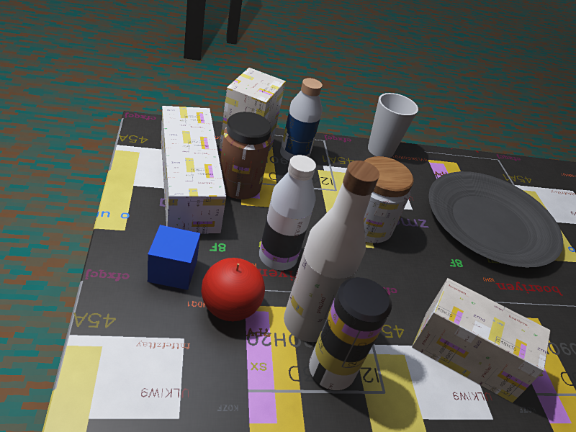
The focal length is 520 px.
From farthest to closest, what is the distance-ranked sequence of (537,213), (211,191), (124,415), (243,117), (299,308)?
1. (537,213)
2. (243,117)
3. (211,191)
4. (299,308)
5. (124,415)

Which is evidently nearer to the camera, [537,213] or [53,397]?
[53,397]

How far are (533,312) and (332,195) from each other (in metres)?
0.33

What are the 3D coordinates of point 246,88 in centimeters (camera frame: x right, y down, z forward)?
(-5.9, -18.2, 74.7)

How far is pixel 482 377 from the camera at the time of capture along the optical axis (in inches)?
23.50

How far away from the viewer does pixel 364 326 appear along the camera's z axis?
1.577 feet

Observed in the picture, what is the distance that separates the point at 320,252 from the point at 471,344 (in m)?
0.21

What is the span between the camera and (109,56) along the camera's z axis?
2677 mm

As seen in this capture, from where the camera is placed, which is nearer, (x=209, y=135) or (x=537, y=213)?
(x=209, y=135)

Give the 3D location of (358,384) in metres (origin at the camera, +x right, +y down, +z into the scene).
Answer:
(0.078, 0.186, 0.576)

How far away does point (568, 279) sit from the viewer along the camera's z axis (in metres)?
0.77

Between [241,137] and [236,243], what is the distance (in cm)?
14.1

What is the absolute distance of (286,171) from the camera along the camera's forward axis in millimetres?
831

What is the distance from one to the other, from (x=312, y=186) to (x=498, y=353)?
0.901ft

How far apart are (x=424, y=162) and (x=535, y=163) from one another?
242 millimetres

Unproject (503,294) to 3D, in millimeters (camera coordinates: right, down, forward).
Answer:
(299, 108, 724)

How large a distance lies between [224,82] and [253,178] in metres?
2.10

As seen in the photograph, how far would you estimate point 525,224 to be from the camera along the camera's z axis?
33.24 inches

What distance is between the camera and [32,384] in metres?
1.38

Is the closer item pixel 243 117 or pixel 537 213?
pixel 243 117

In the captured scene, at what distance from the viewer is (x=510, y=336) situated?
574 millimetres

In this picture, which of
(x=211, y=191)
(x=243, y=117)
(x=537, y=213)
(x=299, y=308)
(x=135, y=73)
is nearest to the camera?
(x=299, y=308)

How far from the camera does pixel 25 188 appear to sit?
1889 millimetres
